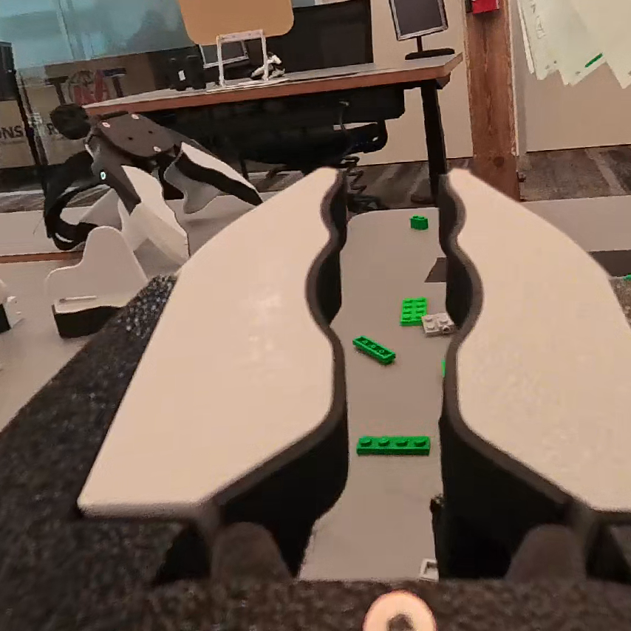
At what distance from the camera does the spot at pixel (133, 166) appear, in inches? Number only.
18.5
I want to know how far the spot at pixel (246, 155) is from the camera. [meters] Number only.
2.338
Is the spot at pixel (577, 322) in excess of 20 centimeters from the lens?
no
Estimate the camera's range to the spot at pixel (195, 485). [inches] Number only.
2.8
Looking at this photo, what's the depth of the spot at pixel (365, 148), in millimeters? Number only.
2479
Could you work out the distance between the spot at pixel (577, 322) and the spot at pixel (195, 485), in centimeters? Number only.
5.5
